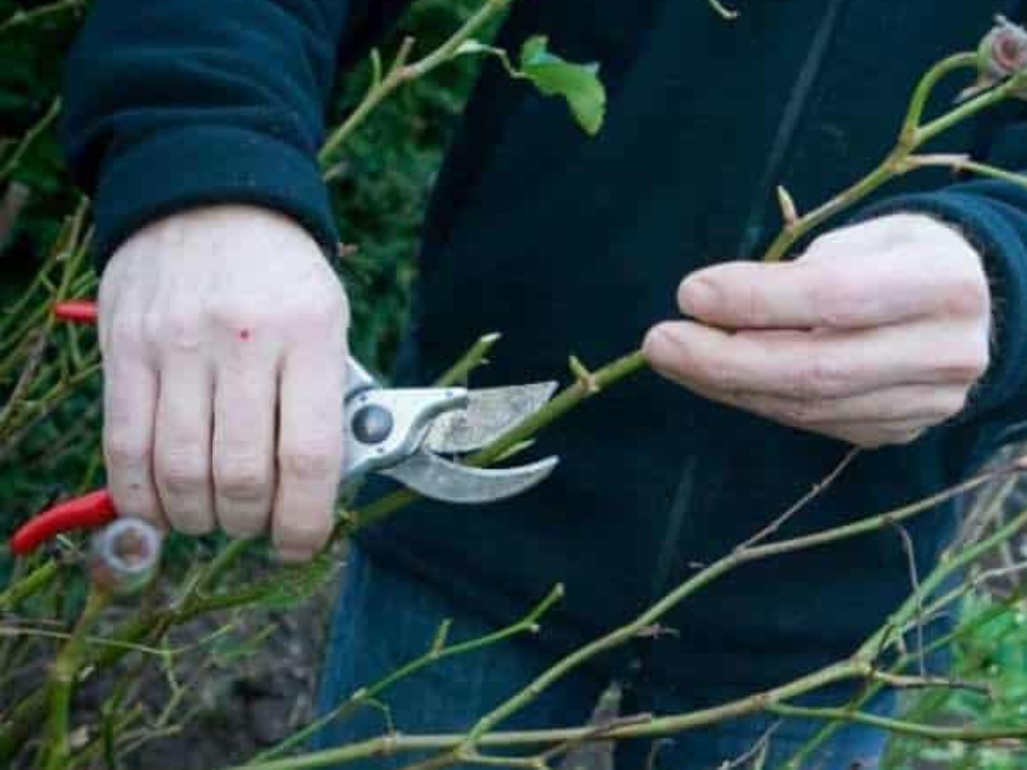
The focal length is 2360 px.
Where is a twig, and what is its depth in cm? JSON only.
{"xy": [411, 669], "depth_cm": 91.8}
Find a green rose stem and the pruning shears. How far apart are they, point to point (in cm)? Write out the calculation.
Green rose stem: pixel (779, 248), depth ≈ 79.4 cm
Pruning shears: pixel (372, 445), depth ≈ 80.1 cm
Difference across the image ≈ 15.3 cm
Depth difference = 80.1 - 79.4 = 0.7 cm
Distance = sqrt(difference across the image^2 + depth difference^2) = sqrt(15.3^2 + 0.7^2) = 15.3 cm
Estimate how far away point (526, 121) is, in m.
1.065
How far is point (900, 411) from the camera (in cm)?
80.3
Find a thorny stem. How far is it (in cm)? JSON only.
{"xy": [710, 576], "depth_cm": 83.9}
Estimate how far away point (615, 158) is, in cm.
105.1
